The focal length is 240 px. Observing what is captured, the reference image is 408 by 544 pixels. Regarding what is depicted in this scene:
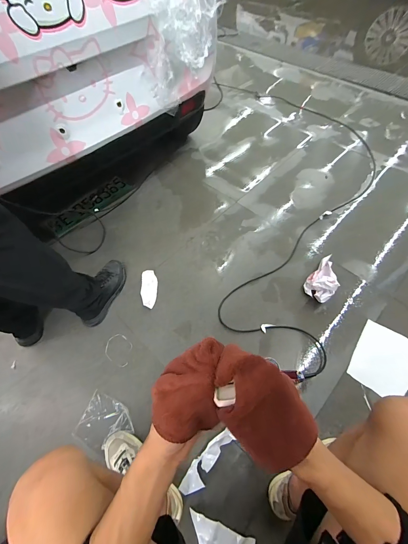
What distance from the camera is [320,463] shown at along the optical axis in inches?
10.71

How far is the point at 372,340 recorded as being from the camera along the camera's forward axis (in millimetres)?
905

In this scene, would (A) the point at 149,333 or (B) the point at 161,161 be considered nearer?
(A) the point at 149,333

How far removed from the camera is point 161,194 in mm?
1302

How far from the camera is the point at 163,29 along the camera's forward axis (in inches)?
32.01

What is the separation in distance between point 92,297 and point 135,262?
0.250 metres

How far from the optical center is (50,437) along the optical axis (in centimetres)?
74.5

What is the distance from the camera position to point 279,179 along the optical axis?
54.46 inches

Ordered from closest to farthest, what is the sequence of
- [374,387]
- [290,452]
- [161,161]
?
1. [290,452]
2. [374,387]
3. [161,161]

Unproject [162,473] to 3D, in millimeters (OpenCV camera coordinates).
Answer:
(-48, 231, 274)

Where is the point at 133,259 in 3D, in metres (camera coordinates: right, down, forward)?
(-0.313, -0.056, 1.075)

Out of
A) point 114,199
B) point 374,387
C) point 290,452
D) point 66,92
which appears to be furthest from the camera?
point 114,199

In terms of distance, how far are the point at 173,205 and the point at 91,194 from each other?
1.417 ft

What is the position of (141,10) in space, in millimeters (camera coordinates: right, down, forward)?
(-184, -770, 734)

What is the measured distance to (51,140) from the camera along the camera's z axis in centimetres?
79.4

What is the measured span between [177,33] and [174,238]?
0.709 meters

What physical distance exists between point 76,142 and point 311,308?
40.45 inches

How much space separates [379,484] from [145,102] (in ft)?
3.915

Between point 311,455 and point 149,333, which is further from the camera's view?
point 149,333

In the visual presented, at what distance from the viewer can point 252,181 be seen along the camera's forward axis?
4.614 feet

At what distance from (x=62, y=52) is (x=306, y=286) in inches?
41.48

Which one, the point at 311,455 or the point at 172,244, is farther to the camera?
the point at 172,244

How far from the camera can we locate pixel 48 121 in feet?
2.499
